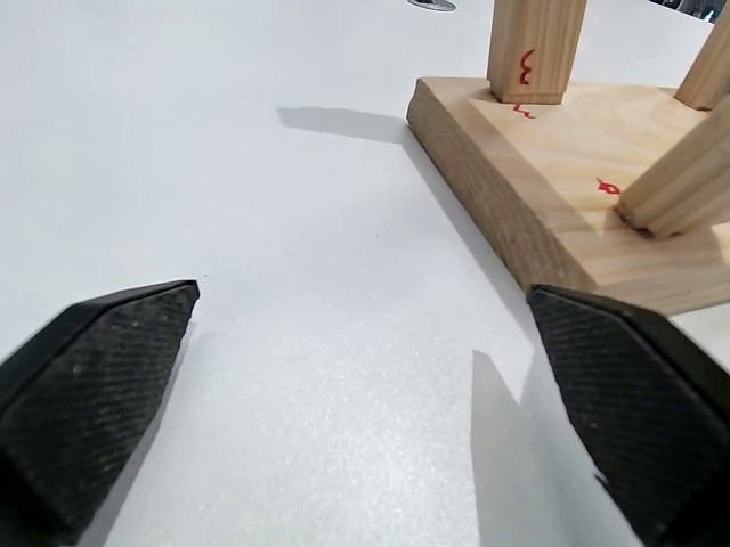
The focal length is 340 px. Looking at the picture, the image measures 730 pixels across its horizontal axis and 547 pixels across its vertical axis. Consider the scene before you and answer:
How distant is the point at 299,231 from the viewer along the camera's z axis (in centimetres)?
14.0

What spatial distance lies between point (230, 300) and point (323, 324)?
0.032m

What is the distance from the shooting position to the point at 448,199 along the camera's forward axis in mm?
169

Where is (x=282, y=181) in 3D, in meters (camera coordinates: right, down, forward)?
(-0.037, -0.046, 0.159)

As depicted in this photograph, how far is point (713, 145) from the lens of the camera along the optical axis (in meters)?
0.101

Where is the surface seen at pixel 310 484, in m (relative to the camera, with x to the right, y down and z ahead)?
(-0.013, 0.050, 0.085)

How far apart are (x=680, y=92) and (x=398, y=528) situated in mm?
325

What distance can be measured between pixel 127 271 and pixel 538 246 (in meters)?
0.145

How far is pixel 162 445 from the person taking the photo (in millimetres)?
86

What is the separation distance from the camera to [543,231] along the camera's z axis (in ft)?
0.408

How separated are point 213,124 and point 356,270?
117 millimetres

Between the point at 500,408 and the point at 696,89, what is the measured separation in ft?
0.909

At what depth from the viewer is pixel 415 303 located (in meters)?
0.125

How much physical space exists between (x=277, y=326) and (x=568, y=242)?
10.3 centimetres

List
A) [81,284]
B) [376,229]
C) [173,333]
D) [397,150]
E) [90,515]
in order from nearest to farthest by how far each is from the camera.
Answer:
1. [90,515]
2. [173,333]
3. [81,284]
4. [376,229]
5. [397,150]

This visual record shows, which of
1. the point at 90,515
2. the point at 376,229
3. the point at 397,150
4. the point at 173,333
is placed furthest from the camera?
the point at 397,150

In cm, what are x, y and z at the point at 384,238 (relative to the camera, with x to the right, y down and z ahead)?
(0.9, -1.8, 14.4)

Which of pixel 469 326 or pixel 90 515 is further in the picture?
pixel 469 326

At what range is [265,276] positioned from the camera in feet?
0.404

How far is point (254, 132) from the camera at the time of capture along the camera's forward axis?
18.0cm

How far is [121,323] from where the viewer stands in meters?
0.068

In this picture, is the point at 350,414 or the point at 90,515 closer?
the point at 90,515

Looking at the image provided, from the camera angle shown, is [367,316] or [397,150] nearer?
[367,316]
